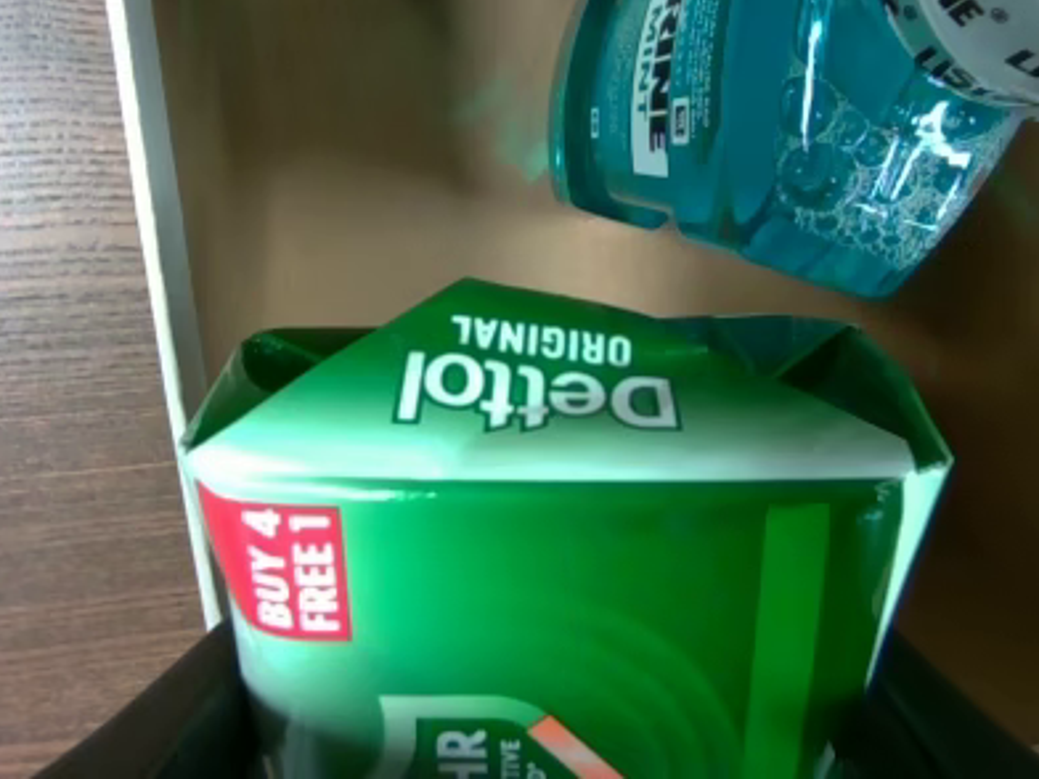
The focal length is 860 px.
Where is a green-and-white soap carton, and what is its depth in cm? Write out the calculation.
Position in the image: (568, 504)
Edges: (210, 529), (921, 529)
Size in pixels = 921 - 210 = 711 px
Actual size: about 5.1 cm
Depth = focal length * actual size / size in pixels = 860 * 5.1 / 711 = 6.2 cm
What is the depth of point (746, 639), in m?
0.064
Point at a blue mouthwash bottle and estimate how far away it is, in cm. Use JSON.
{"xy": [756, 125], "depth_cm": 9.8}
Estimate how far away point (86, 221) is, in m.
0.204
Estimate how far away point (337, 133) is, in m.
0.210
